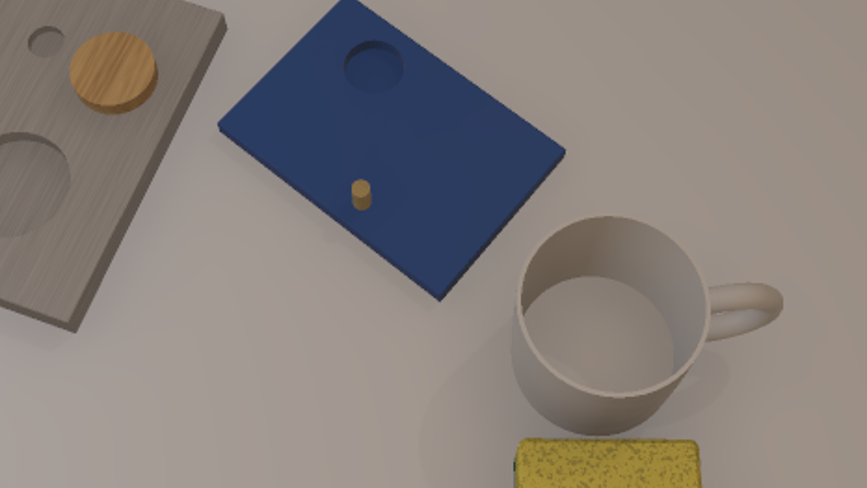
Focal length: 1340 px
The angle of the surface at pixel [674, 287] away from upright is 1°.
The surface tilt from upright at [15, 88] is 90°.
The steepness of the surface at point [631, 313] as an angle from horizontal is 0°.
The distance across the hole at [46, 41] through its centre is 1.6 centimetres.
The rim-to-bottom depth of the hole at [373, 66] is 0.7 centimetres.
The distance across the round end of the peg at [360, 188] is 0.8 centimetres.
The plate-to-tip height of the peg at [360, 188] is 1.4 centimetres.
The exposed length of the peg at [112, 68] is 0.8 centimetres.
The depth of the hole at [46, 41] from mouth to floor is 0.5 centimetres.
